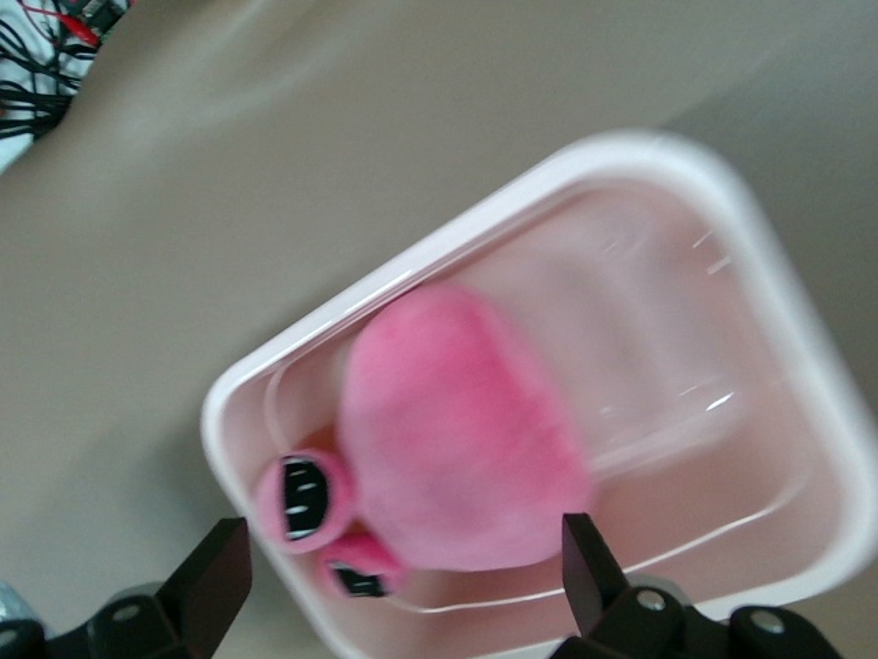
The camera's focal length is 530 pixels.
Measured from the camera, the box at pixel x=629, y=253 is 35.7 centimeters away.
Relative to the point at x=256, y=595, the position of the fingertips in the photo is higher.
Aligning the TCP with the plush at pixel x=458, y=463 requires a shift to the right.
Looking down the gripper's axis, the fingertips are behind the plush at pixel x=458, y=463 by 13.3 centimeters.
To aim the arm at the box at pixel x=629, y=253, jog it 13.9 centimeters right and 8.9 centimeters up.
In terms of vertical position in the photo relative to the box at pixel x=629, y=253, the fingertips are further down.
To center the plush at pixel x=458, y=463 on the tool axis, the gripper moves 2.1 centimeters right and 3.0 centimeters down.
